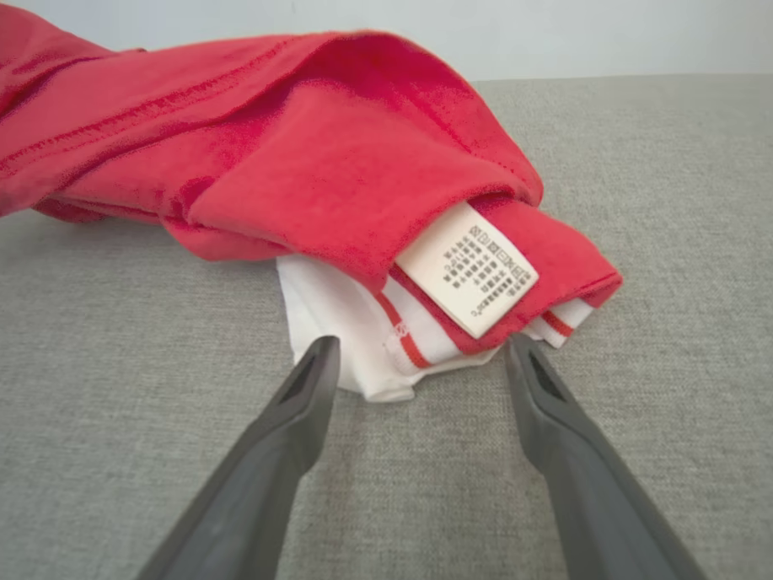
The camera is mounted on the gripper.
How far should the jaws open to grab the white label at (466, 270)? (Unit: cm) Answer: 3.0 centimetres
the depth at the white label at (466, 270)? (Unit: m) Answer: 0.110 metres
